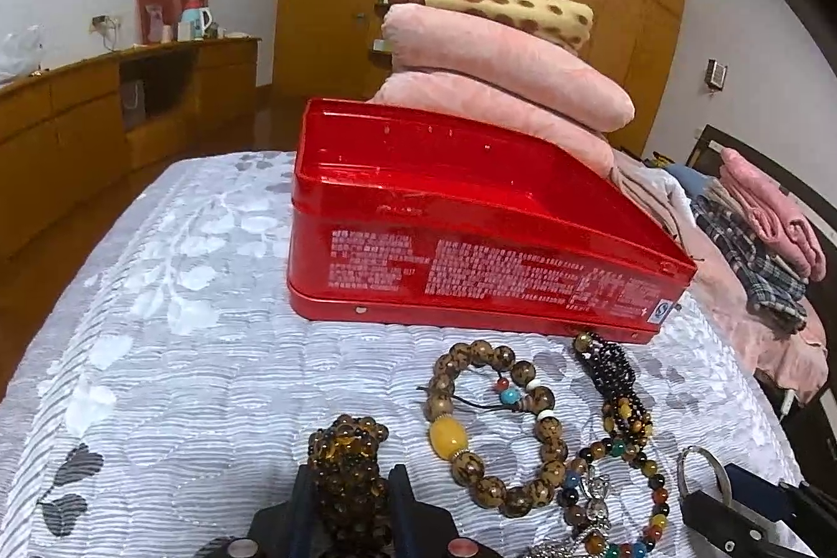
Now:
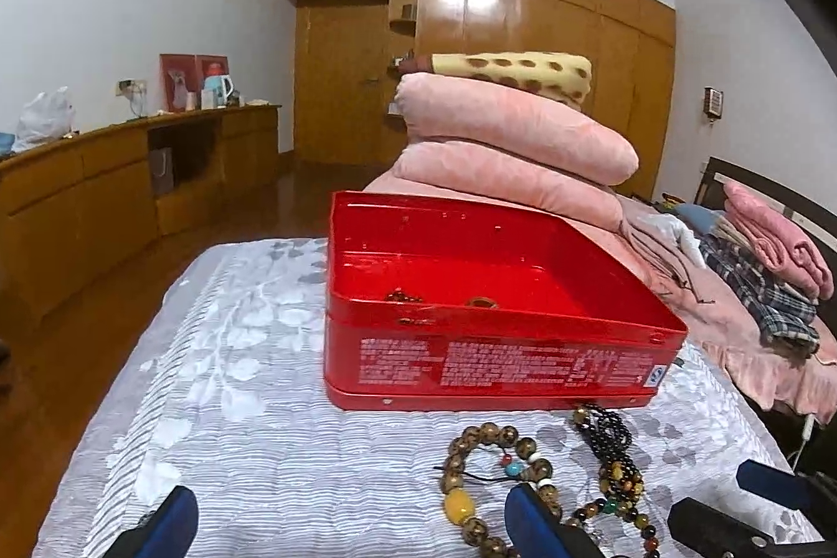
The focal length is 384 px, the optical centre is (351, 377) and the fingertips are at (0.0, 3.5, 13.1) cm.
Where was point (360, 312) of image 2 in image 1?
[332, 198]
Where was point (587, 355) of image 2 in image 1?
[593, 275]
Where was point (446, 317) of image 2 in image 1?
[434, 207]
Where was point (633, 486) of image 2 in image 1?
[642, 426]
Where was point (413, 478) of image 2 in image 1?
[391, 401]
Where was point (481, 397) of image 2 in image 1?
[470, 312]
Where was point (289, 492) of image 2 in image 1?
[241, 417]
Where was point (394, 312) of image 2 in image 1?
[372, 198]
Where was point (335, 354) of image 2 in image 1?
[301, 251]
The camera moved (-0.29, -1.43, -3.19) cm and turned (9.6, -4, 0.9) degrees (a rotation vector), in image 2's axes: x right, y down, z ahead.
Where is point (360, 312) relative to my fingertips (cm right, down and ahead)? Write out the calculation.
Match in image 1: (332, 198)
Lens distortion: too large to triangulate
Estimated depth: about 17.3 cm
Right of the camera = (x - centre x) * depth / focal length = (360 - 351) * 17.3 / 384 = 0.4 cm
Down from the camera = (y - centre y) * depth / focal length = (312 - 377) * 17.3 / 384 = -2.9 cm
From the fingertips = (right, down, depth) - fingertips = (0.4, -2.9, 17.3) - (0.0, 3.5, 13.1) = (0.4, -6.4, 4.2) cm
Between the fingers? no
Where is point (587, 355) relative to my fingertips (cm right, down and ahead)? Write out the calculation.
Match in image 1: (593, 275)
Lens distortion: too large to triangulate
Estimated depth: about 19.2 cm
Right of the camera: about 13.7 cm
Down from the camera: about -1.3 cm
From the fingertips = (right, down, depth) - fingertips = (13.7, -1.3, 19.2) - (0.0, 3.5, 13.1) = (13.7, -4.8, 6.1) cm
Between the fingers? no
